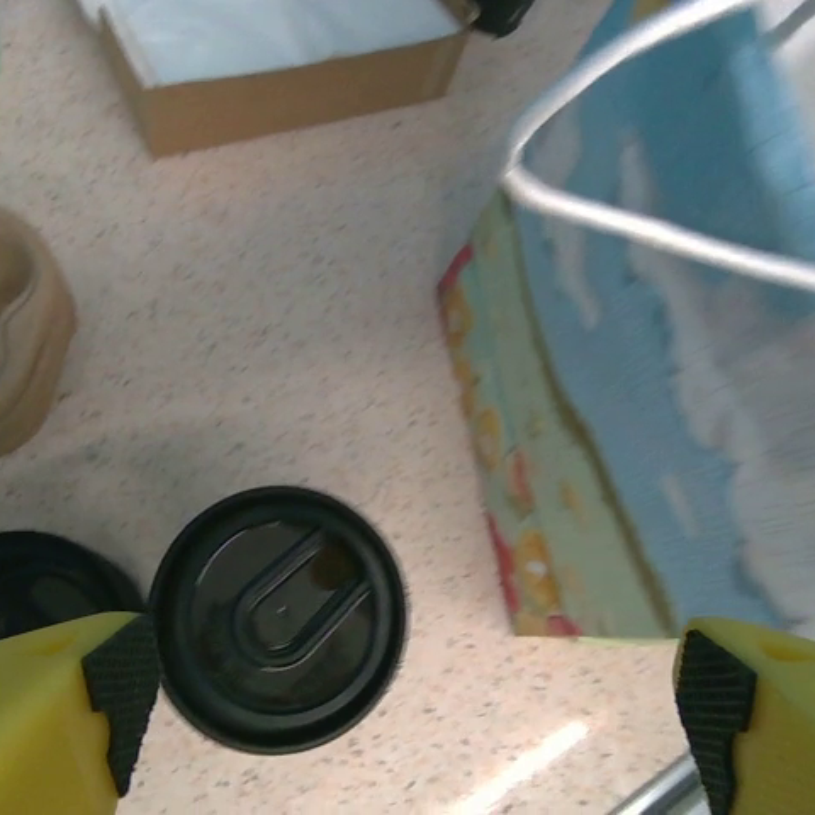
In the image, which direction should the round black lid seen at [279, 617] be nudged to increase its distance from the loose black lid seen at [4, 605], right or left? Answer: right
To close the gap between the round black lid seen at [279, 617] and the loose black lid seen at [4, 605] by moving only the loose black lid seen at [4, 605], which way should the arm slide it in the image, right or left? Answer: right
